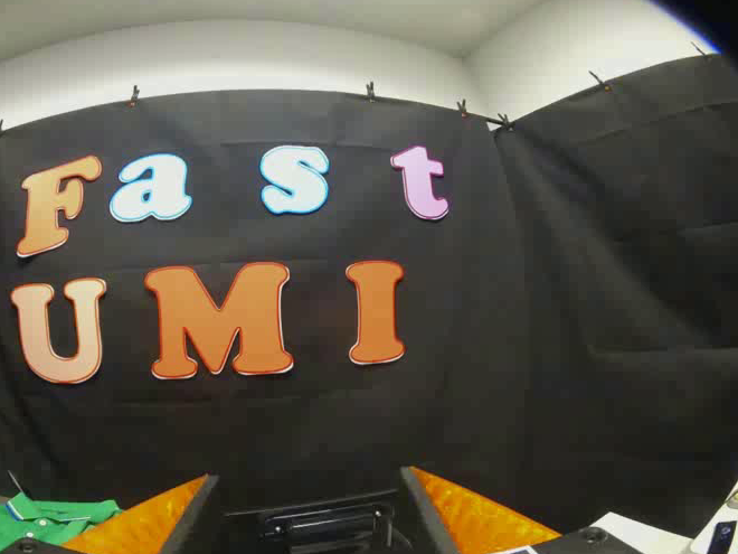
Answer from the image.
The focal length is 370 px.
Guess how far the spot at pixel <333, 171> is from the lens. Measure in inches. 43.7
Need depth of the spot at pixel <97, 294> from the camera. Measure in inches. 31.5
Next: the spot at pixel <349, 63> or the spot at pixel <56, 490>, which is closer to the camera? spot at pixel <56, 490>
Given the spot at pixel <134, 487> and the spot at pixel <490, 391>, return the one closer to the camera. spot at pixel <134, 487>
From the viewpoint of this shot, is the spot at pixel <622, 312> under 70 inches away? yes
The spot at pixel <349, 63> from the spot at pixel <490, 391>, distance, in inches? 74.6
